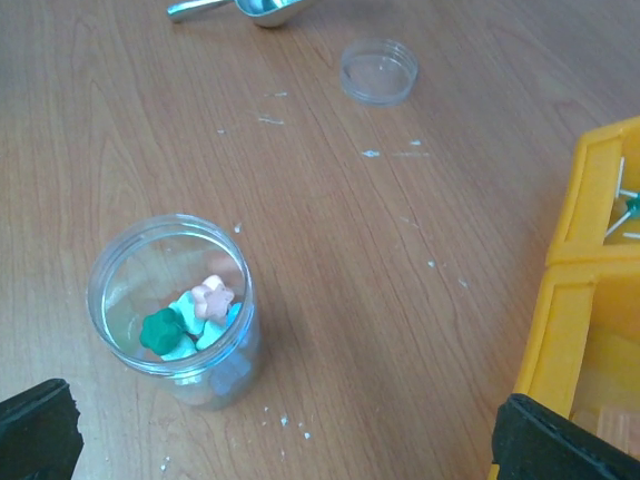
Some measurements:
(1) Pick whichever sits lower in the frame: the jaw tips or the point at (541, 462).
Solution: The point at (541, 462).
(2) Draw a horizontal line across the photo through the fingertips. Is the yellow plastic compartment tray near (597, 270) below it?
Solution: No.
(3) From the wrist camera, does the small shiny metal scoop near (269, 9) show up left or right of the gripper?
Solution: Left.
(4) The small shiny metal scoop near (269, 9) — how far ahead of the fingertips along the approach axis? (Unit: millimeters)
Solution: ~378 mm.
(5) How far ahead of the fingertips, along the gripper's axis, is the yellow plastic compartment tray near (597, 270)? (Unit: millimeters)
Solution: ~149 mm.
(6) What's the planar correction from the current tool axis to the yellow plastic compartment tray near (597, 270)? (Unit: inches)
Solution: Right: 6.8 in, then down: 1.6 in.
